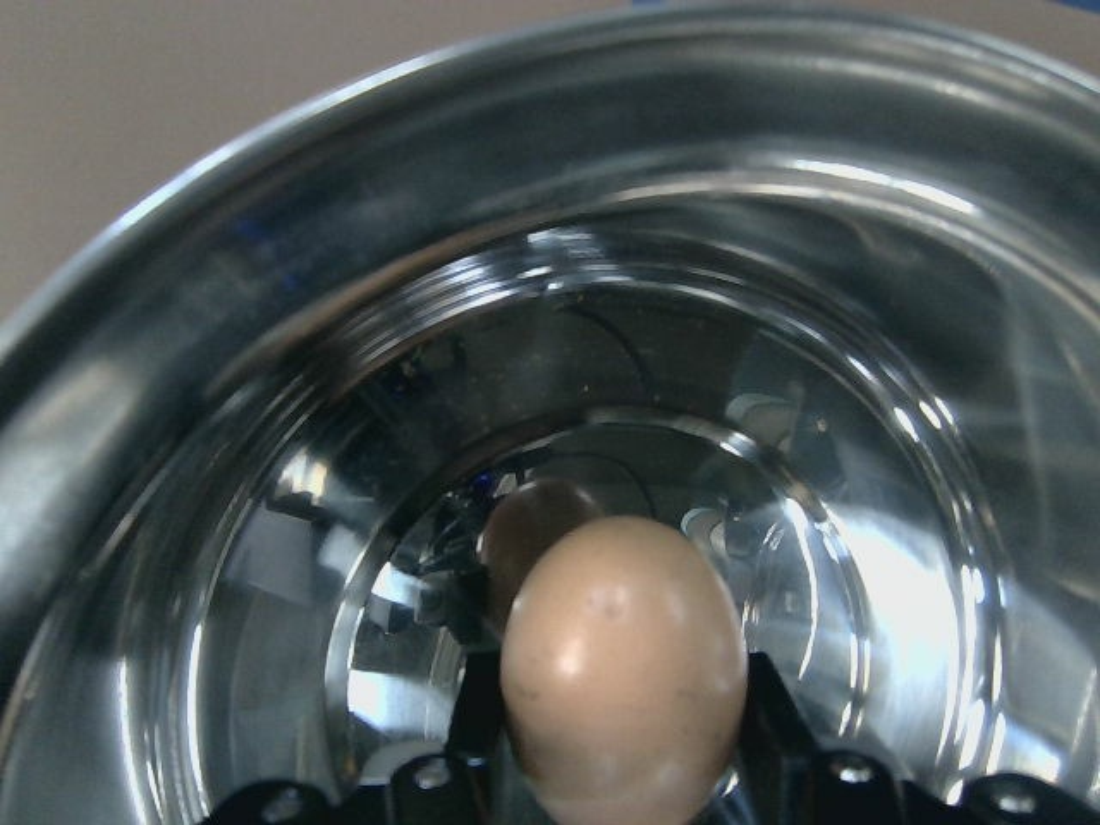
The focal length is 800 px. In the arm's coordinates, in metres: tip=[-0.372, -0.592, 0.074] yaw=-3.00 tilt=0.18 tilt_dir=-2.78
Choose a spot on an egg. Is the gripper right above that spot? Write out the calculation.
Egg: at (623, 669)
Spot straight below the gripper: (616, 700)
Offset right in the image ≈ -0.007 m
Offset up in the image ≈ 0.020 m
Image right, in the arm's axes = (cos(yaw), sin(yaw)) = (cos(-3.00), sin(-3.00)) = (-0.990, -0.141)
Image up, in the arm's axes = (-sin(yaw), cos(yaw)) = (0.141, -0.990)
Move = offset right × image right + offset up × image up = -0.007 × (-0.990, -0.141) + 0.020 × (0.141, -0.990) = (0.010, -0.019) m
Target = tip + move = (-0.372, -0.592) + (0.010, -0.019) = (-0.362, -0.611) m
Length of the move = √(0.010² + (-0.019)²) = 0.021 m
Lined up (within 0.02 m)? 0.021 ≥ 0.02, so no
